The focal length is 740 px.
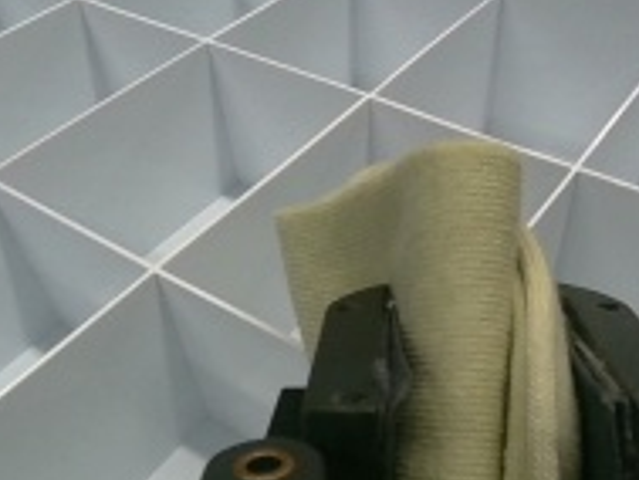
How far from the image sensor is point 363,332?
0.090 m

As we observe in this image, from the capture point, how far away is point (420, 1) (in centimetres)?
26.8

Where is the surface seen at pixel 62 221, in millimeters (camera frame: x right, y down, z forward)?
(-58, -4, 179)

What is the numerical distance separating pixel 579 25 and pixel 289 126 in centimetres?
9.8

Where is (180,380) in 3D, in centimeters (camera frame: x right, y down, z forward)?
(-3.3, 3.4, 18.1)

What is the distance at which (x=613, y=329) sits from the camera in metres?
0.086

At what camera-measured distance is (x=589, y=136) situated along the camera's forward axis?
250 mm

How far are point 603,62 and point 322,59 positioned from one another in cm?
10.4

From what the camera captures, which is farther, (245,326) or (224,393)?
(224,393)

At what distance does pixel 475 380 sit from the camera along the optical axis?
81 millimetres

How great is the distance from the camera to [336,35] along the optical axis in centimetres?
28.7

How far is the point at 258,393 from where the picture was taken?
16.7cm

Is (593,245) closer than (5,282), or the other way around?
(593,245)

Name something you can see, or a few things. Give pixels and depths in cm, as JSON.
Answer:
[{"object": "folded beige cloth", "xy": [488, 407], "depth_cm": 8.1}]

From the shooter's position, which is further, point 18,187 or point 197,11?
point 197,11

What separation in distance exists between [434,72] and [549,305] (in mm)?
157

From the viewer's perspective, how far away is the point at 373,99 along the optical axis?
8.06 inches
